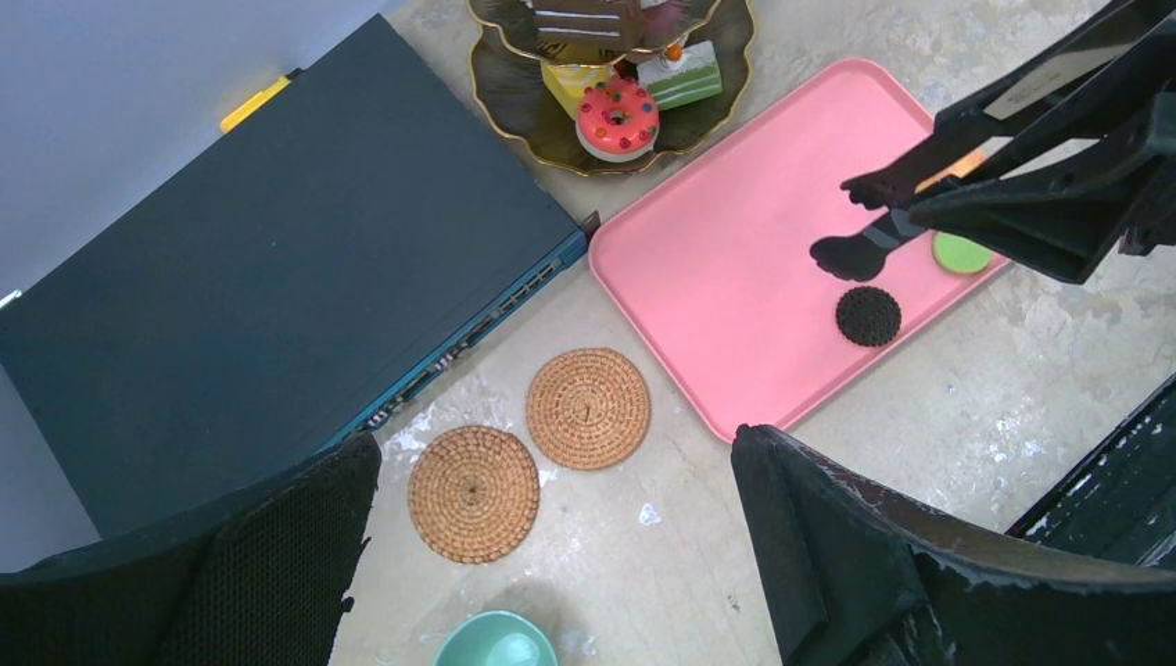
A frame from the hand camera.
Distance (the pink tray seen at column 707, row 274, the teal cup seen at column 495, row 638) (mm) = 326
the red donut grasp width (mm) = 65
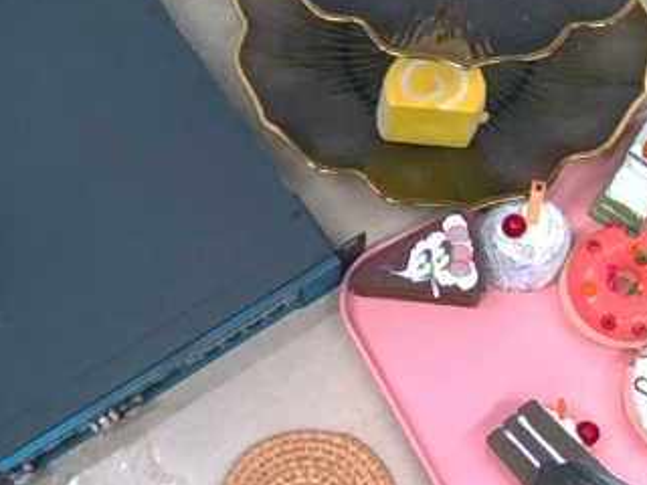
Distance (the small round cake seen at column 526, row 245, the donut seen at column 627, row 285) (mm) = 60
the small round cake seen at column 526, row 245 grasp width (mm) = 51
